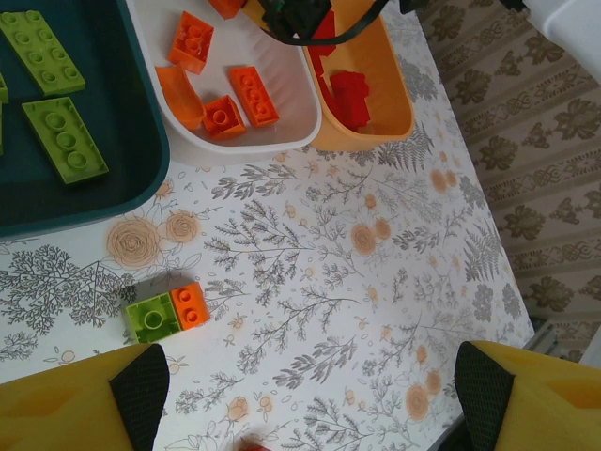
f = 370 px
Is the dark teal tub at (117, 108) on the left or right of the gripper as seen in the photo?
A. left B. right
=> A
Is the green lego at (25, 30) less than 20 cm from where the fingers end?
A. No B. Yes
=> A
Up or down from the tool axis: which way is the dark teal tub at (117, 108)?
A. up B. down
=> A
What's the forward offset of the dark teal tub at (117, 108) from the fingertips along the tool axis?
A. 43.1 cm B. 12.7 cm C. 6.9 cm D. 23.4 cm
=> D
